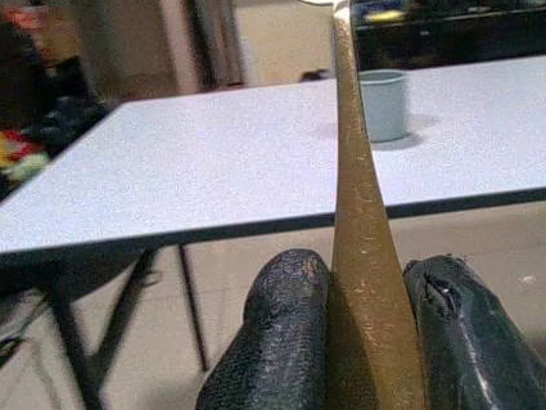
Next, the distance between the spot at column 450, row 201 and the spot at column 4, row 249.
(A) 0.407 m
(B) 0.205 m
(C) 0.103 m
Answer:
A
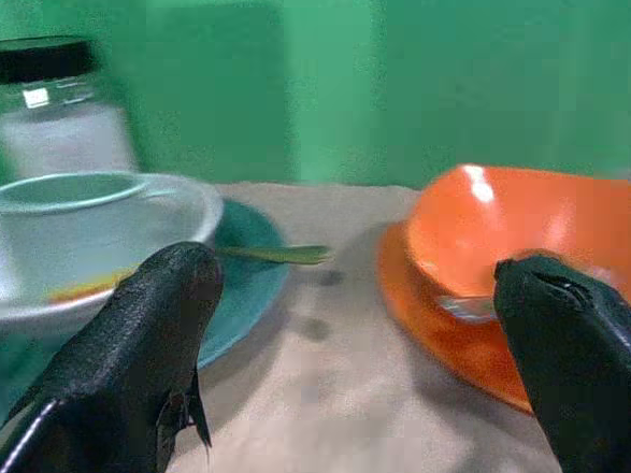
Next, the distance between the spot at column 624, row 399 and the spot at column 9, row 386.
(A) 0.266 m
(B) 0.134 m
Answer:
A
